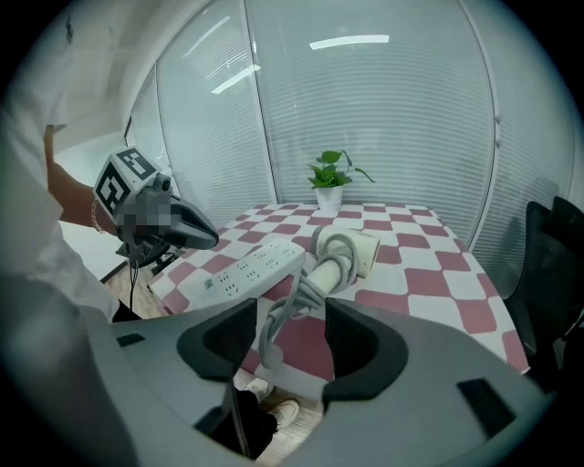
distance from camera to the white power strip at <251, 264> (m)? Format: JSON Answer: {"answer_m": 0.253}
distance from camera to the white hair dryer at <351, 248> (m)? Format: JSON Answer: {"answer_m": 0.202}
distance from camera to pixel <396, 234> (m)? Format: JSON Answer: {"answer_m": 0.313}
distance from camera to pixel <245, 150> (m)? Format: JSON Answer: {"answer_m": 0.656}
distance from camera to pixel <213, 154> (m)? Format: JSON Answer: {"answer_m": 0.744}
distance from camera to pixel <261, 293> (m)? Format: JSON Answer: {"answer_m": 0.216}
